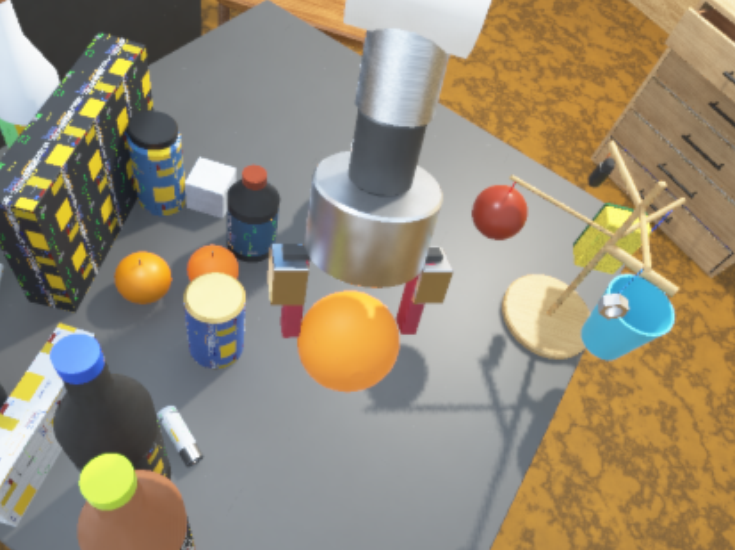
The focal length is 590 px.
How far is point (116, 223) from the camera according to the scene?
79.9 centimetres

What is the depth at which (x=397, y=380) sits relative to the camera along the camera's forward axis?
77.1 cm

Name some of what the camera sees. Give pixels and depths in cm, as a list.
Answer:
- box (70, 175): 63.9 cm
- bottle (251, 216): 75.0 cm
- cup (641, 315): 73.6 cm

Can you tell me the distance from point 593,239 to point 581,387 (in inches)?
34.98

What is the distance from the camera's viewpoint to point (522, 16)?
259.7 centimetres

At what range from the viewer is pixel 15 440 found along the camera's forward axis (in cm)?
56.1

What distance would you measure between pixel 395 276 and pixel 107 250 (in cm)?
55.1

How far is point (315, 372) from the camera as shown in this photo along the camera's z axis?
436 millimetres

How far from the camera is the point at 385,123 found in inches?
13.03

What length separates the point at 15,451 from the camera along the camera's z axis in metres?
0.556

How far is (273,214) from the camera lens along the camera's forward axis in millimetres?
766

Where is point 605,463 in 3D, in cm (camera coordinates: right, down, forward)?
(60.8, 47.9, 145.4)

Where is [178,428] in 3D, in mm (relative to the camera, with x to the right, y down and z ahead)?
(-210, 171, 663)
